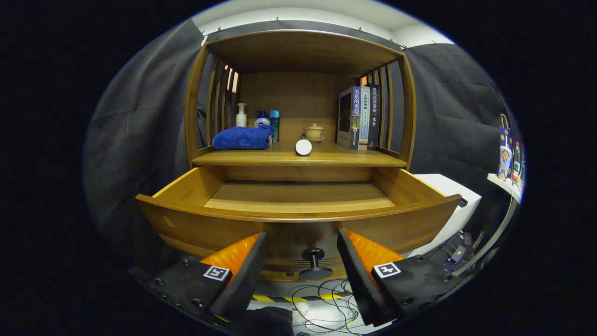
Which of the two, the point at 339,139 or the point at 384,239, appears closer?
the point at 384,239

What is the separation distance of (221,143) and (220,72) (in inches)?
11.34

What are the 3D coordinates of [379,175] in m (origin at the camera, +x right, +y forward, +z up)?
(0.250, 0.453, -0.005)

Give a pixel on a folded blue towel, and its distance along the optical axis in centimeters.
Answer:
(243, 138), 40.6 centimeters

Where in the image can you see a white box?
[443, 185]

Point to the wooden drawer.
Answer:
[298, 217]

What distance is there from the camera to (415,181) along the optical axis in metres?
0.289

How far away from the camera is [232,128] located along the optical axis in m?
0.480

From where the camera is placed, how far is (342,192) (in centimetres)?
44.0

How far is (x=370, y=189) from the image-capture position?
462 millimetres

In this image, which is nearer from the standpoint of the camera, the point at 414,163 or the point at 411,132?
the point at 411,132

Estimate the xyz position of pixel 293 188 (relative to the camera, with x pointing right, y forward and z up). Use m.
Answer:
(-0.028, 0.460, -0.048)

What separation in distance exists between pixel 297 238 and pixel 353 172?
0.408 m

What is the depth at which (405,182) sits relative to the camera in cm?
32.6

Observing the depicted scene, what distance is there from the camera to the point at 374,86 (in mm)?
408

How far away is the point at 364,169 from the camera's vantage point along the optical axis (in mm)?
498

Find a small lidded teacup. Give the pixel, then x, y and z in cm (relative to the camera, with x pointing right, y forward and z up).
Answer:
(314, 131), at (4.3, 56.2, 18.8)

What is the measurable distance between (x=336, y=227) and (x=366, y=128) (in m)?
0.445

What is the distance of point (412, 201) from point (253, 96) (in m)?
0.732

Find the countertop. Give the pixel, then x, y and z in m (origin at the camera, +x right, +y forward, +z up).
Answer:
(298, 158), at (-0.009, 0.343, 0.041)

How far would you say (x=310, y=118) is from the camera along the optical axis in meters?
0.638

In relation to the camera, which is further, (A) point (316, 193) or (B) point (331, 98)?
(B) point (331, 98)
